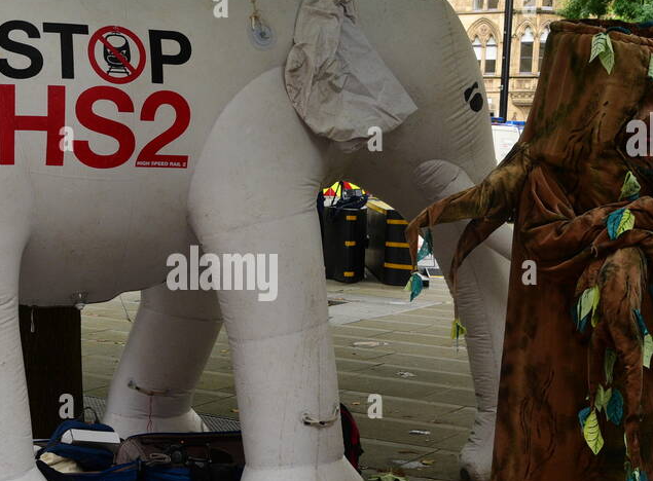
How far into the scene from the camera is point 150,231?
5223 millimetres

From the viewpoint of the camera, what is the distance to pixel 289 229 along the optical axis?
533 cm

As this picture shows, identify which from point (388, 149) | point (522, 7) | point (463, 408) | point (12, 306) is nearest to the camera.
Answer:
point (12, 306)

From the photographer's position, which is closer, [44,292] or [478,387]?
[44,292]

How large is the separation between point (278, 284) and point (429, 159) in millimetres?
1347

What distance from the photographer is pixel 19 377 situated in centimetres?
487

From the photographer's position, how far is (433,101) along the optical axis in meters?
6.11

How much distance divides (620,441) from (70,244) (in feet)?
7.62

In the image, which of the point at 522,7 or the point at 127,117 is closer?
the point at 127,117

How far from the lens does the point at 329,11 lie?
18.1ft

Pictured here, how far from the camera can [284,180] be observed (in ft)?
17.5

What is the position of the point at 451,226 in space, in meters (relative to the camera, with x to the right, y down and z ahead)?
(0.65, -0.07, 6.44)

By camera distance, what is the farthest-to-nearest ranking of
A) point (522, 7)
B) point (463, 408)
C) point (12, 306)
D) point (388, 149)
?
point (522, 7) → point (463, 408) → point (388, 149) → point (12, 306)

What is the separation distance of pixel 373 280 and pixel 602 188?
1316cm

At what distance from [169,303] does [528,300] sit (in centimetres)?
259

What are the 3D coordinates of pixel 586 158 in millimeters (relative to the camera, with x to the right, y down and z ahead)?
(913, -284, 4439)

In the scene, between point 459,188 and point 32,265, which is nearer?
point 32,265

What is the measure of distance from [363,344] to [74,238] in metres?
6.67

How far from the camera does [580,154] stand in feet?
14.6

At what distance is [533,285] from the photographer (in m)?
4.43

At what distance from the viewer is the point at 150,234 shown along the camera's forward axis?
523 centimetres

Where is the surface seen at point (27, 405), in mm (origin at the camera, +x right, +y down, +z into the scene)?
(-1220, 671, 4884)

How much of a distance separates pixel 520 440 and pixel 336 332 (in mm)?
7850
